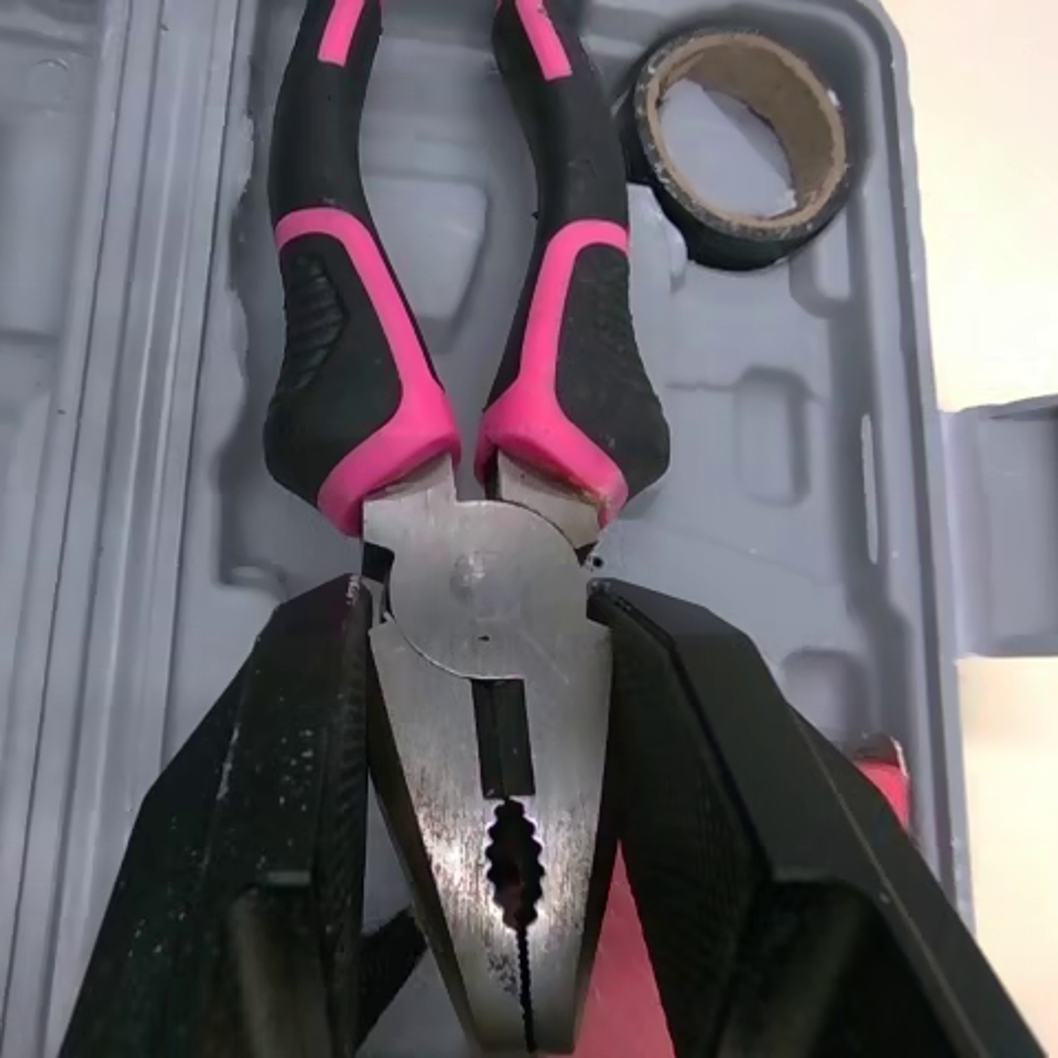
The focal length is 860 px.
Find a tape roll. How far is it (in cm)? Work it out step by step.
Location: (737, 234)
Edge pixels: (659, 45), (811, 239)
Apparent size = sqrt((811 - 659)^2 + (239 - 45)^2) = 246 px
True size ≈ 4.3 cm
Distance = focal length * true size / apparent size = 860 * 4.3 / 246 = 15.0 cm
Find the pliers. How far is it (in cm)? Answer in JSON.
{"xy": [472, 567], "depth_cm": 8.9}
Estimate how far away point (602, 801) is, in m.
0.080
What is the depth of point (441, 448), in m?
0.095
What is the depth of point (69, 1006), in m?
0.103
